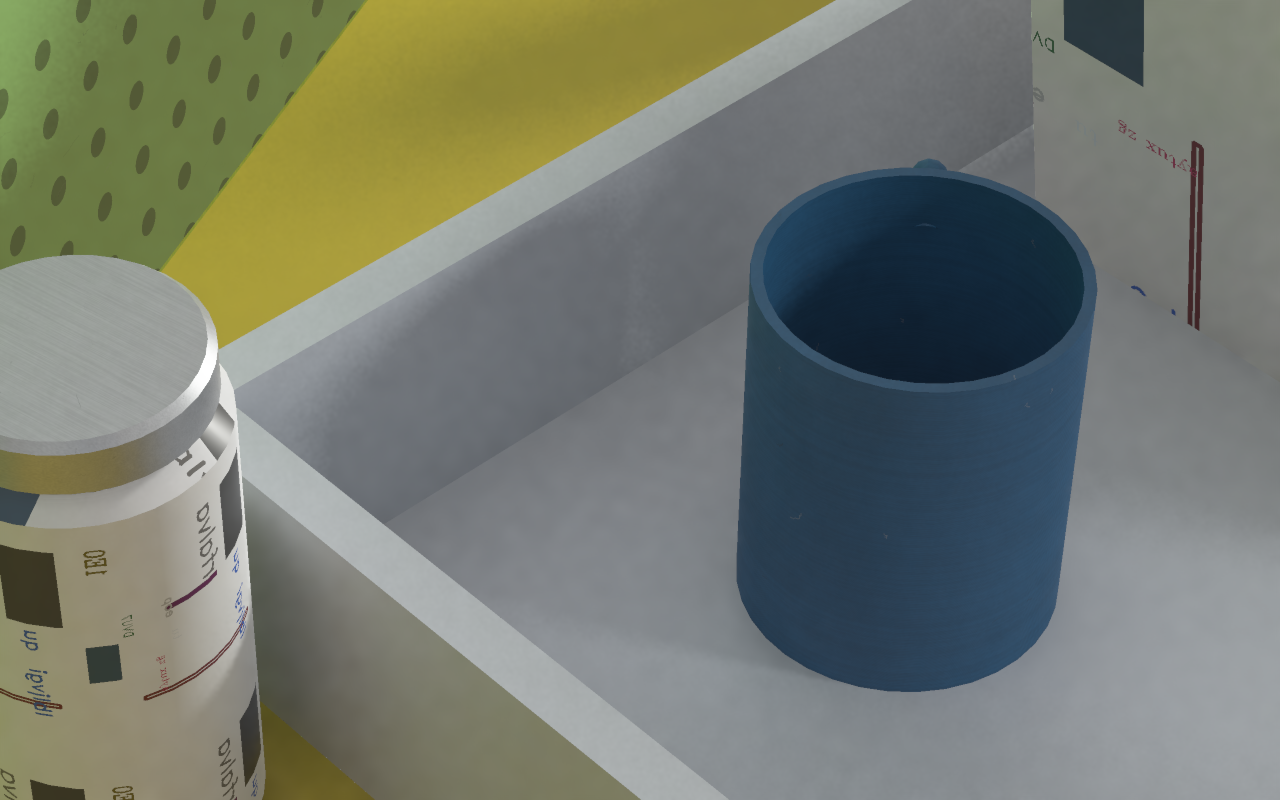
Input: Camera-to-pixel 1148,469 range? Answer in inches. Number only.
Output: 37.2
Input: What distance is the mug at 902,475 from the camera at? Answer in inches. Number only.
Output: 32.9
Input: Which is nearer in depth, pixel 903,154 or pixel 924,770?
Output: pixel 924,770
Input: Give the 3D distance separating the mug at 902,475 and pixel 1148,469. Answer in inches. Number only.
Output: 5.1
Input: Where along the depth axis is pixel 1046,422, counting from the camera? Answer in inches. Number only.
Output: 33.1
Input: Tell me the distance from the camera to pixel 910,151. Answer in inches. Number only.
Output: 39.8
